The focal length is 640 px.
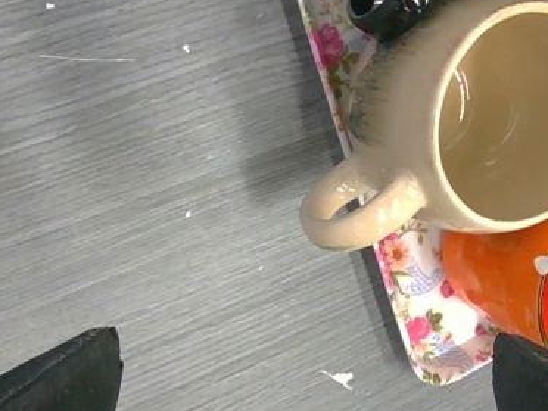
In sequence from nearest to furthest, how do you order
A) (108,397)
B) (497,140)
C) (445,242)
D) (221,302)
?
1. (108,397)
2. (497,140)
3. (221,302)
4. (445,242)

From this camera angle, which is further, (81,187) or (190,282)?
(190,282)

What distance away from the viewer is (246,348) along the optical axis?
0.323 m

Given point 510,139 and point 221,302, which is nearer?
point 510,139

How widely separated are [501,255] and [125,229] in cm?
17.1

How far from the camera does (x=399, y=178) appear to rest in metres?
0.244

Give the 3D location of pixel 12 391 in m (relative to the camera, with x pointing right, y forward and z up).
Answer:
(-0.042, 0.103, -0.030)

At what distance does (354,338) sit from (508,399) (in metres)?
0.215

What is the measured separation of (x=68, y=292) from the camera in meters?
0.290

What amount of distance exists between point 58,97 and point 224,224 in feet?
0.298

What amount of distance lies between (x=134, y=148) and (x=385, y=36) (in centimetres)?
11.8

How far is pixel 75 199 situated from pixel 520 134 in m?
0.198

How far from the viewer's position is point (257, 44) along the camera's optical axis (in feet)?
0.975

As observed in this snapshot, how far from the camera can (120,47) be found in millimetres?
279

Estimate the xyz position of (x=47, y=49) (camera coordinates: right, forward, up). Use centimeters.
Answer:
(-9.1, 27.0, 6.2)

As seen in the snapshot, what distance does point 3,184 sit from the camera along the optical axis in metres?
0.274

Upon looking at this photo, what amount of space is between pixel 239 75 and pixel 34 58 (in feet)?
0.281

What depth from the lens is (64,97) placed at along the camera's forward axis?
27.5 centimetres

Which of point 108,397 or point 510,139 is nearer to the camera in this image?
point 108,397

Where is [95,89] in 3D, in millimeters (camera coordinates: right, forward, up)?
(-75, 279, 48)

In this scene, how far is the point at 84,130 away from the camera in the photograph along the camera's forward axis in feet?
0.919

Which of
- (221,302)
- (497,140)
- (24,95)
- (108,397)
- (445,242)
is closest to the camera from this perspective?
(108,397)

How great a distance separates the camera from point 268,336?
0.326 m
